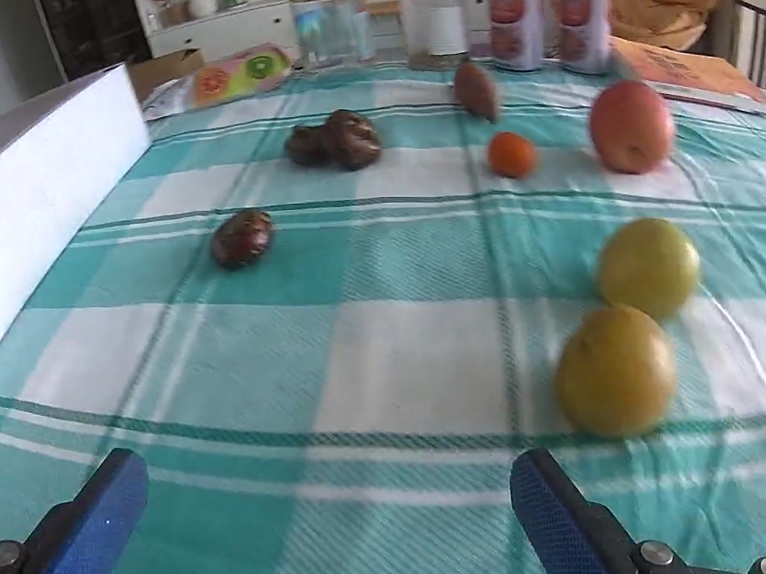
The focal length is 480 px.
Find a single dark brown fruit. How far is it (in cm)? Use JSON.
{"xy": [242, 238], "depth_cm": 25.7}
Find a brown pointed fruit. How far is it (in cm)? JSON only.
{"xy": [476, 90], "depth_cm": 36.6}
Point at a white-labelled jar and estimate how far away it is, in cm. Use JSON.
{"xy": [434, 22], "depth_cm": 45.5}
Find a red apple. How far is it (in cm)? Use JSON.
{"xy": [631, 127], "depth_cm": 25.2}
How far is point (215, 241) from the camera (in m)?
0.27
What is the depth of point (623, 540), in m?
0.07
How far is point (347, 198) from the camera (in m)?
0.31
